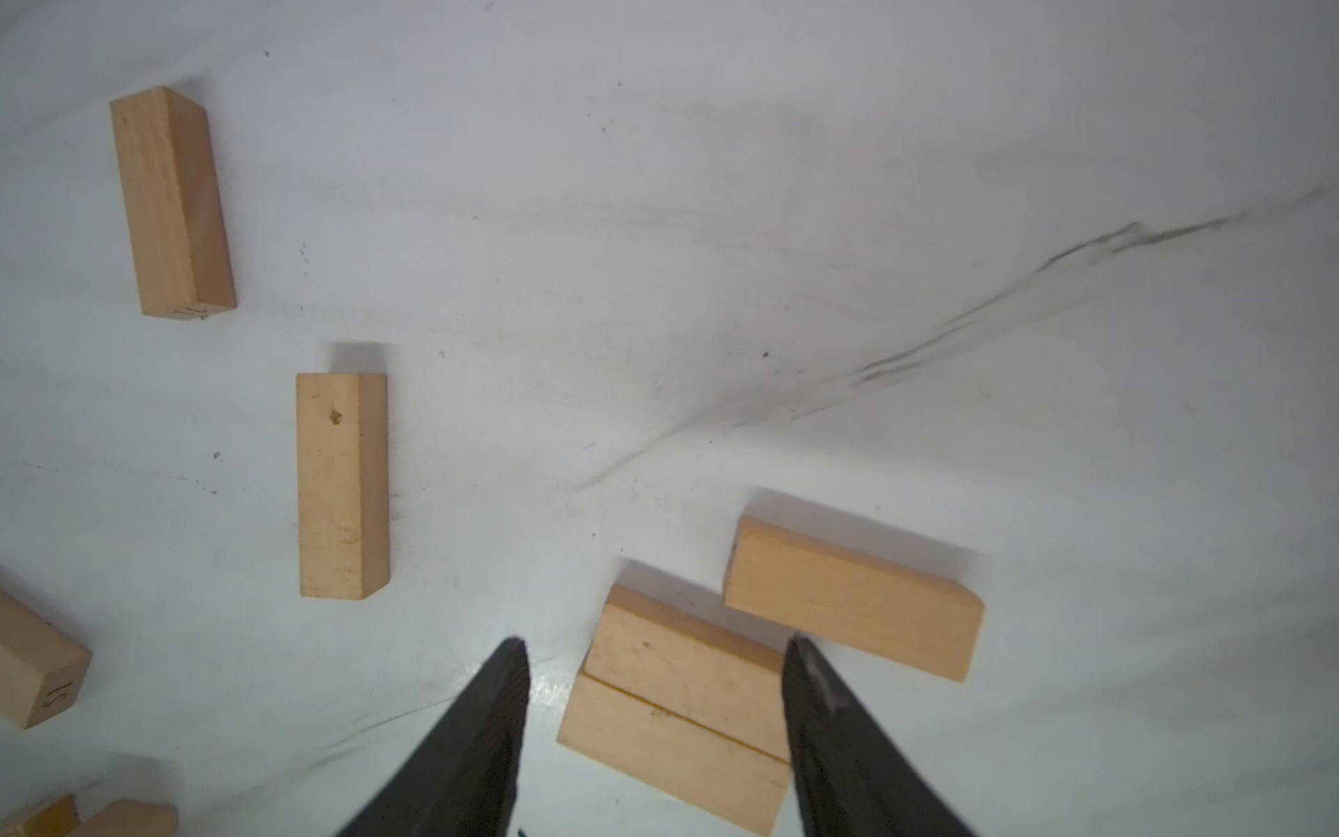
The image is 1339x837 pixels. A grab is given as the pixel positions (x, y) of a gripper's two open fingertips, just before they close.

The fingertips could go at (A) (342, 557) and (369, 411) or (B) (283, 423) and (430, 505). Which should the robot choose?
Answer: B

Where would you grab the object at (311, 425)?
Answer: [[293, 465], [420, 504]]

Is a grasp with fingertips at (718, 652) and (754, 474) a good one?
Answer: No

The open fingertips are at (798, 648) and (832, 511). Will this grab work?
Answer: Yes

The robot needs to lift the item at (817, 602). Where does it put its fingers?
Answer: [[820, 661], [861, 515]]

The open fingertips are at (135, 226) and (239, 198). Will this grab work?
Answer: Yes

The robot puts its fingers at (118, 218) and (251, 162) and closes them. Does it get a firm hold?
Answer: Yes

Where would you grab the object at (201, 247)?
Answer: [[125, 230], [251, 199]]

